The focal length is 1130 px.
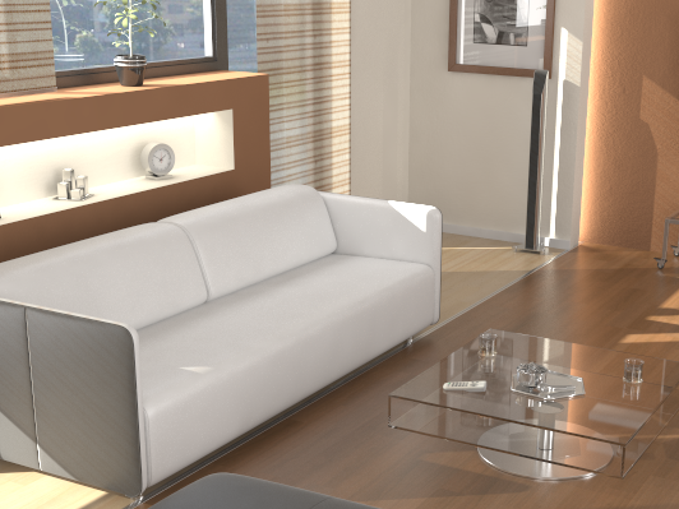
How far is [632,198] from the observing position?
740 centimetres

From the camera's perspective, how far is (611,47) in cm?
727

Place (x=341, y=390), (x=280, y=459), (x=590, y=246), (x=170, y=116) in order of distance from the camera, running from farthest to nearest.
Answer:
1. (x=590, y=246)
2. (x=170, y=116)
3. (x=341, y=390)
4. (x=280, y=459)

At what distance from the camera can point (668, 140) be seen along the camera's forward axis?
7.19 m

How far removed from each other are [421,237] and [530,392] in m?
1.61

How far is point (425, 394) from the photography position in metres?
4.09

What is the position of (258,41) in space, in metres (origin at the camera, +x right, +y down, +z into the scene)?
(-0.43, -1.14, 6.25)

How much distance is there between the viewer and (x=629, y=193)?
7.40 metres

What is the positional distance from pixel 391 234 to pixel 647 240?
8.17ft

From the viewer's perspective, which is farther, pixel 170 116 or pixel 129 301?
pixel 170 116

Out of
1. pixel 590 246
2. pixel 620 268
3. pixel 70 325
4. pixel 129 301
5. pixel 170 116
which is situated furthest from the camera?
pixel 590 246

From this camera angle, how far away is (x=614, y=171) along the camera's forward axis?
7423 millimetres

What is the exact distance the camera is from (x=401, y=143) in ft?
25.7

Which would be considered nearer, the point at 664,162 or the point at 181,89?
the point at 181,89

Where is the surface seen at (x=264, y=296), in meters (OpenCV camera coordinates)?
(-0.33, 0.19, 5.05)

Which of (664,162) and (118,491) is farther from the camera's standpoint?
(664,162)

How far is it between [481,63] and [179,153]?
239 centimetres

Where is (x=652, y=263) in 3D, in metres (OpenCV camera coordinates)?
(2.00, 0.05, 7.09)

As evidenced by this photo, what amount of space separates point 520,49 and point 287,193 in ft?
8.00

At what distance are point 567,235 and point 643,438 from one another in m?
3.70

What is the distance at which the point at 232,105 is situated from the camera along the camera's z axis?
236 inches

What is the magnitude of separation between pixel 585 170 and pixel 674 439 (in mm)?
3403

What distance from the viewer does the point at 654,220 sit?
7.35 metres
